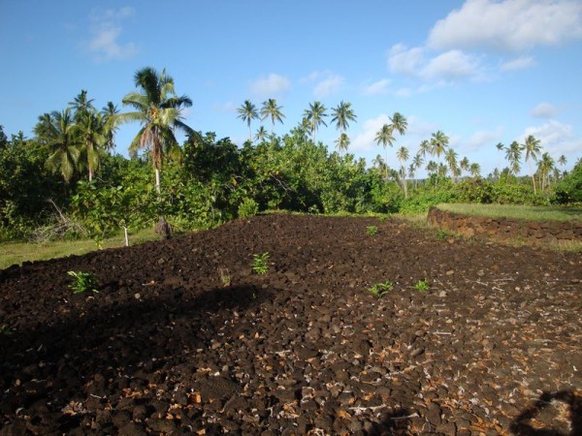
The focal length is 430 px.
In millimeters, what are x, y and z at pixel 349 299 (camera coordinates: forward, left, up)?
(5324, -734, -1024)

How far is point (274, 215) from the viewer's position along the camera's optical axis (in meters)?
13.0

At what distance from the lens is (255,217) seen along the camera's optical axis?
12.5 m

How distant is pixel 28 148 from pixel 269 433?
96.1 feet

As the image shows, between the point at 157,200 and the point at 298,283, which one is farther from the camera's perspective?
the point at 157,200

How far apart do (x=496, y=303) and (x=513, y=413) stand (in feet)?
7.83

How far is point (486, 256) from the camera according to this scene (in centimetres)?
775

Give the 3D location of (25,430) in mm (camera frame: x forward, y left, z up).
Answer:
(2643, 1646, -1321)

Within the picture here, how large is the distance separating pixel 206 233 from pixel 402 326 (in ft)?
21.8

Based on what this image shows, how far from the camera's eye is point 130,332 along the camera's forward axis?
13.3 ft

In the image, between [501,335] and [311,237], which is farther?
[311,237]

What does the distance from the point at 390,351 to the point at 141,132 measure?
11955 millimetres

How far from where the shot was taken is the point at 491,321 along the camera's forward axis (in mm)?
4605

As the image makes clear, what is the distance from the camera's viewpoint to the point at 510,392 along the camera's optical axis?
3.26 metres

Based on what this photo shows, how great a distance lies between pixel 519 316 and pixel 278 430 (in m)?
3.29

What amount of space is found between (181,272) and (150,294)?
1.07 metres

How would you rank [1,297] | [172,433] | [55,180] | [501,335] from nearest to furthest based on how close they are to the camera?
[172,433] < [501,335] < [1,297] < [55,180]

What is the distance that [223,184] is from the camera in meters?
13.7

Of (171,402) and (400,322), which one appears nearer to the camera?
(171,402)

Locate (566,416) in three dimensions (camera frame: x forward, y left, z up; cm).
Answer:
(295, -191, -137)

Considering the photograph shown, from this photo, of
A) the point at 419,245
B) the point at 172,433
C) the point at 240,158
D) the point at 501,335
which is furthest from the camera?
the point at 240,158

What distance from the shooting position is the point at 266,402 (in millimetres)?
3098

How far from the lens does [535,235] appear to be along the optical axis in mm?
9133
